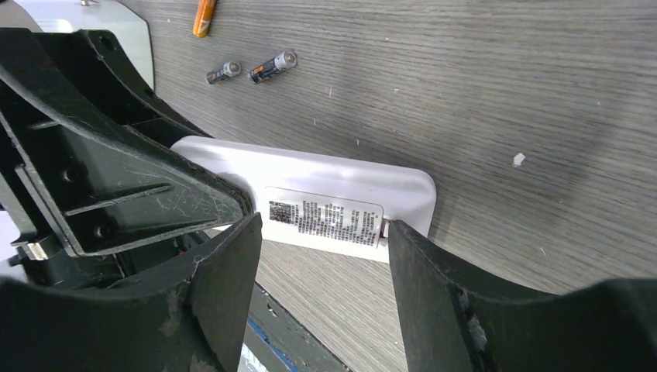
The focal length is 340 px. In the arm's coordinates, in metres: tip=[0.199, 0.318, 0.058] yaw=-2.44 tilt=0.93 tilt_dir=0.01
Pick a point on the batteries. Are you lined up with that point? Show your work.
Batteries: pixel (273, 66)
Going straight down, the gripper lands at: (332, 221)
Offset right in the image: about -0.079 m
Offset up in the image: about 0.066 m
Image right, in the arm's axes = (cos(yaw), sin(yaw)) = (cos(-2.44), sin(-2.44)) = (-0.764, -0.645)
Image up, in the arm's axes = (-sin(yaw), cos(yaw)) = (0.645, -0.764)
Move = offset right * image right + offset up * image up = -0.079 * (-0.764, -0.645) + 0.066 * (0.645, -0.764) = (0.103, 0.001) m
Goal = tip + move = (0.199, 0.318) + (0.103, 0.001) = (0.302, 0.319) m
Distance to move = sqrt(0.103^2 + 0.001^2) = 0.103 m
Lined up (within 0.02 m)? 0.103 >= 0.02, so no
